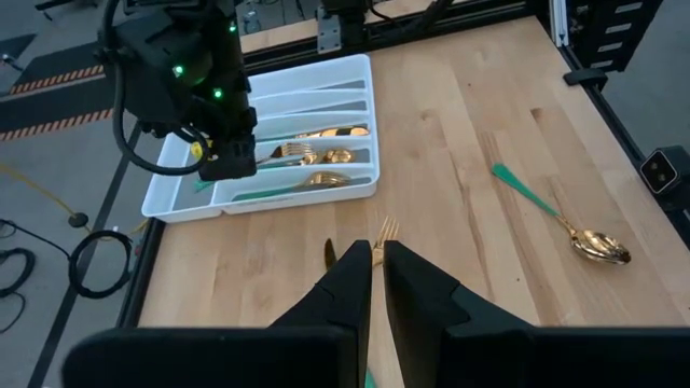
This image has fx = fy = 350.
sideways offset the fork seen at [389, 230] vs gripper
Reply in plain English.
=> Roughly 0.048 metres to the right for the fork seen at [389, 230].
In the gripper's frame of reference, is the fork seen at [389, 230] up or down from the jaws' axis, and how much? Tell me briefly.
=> Move 0.157 metres down.
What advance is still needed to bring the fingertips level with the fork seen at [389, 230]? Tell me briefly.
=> 0.355 metres ahead.
